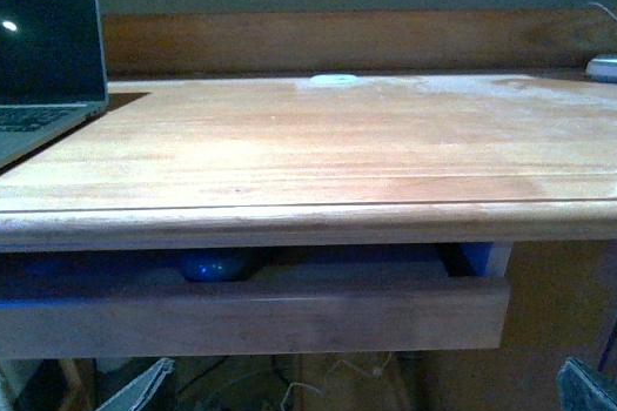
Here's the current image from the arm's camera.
From the camera's perspective, if the gripper moves sideways to knock the mouse at pixel [218, 265] aside, is the gripper side closest to the mouse at pixel [218, 265] its right or left? left
Should an alarm that triggers when the mouse at pixel [218, 265] is left of the gripper in the camera view stay silent? no
